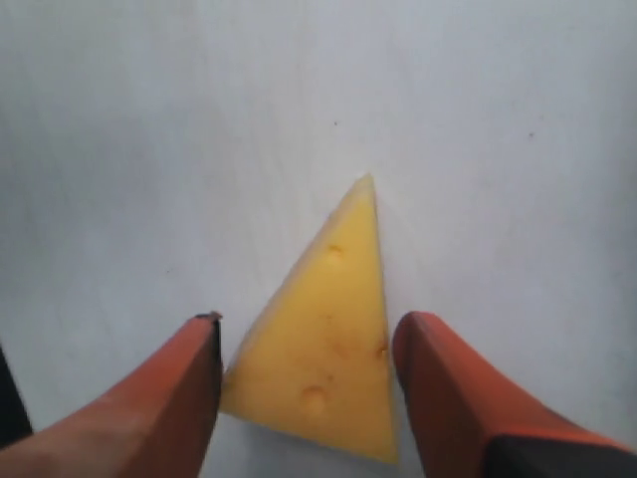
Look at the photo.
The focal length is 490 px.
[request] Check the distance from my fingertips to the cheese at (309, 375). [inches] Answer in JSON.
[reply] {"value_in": 0.3}
